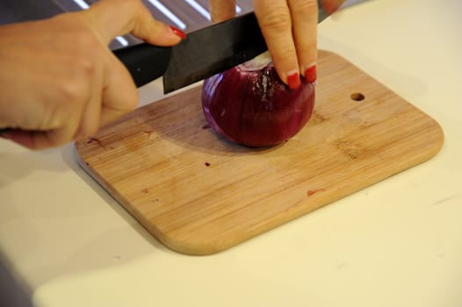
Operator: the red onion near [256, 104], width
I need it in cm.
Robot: About 8.2 cm.
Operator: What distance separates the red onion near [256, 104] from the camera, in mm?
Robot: About 765 mm.
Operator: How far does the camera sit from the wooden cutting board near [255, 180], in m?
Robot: About 0.764 m.
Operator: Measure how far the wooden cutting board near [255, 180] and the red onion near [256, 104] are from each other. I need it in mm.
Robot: About 55 mm.
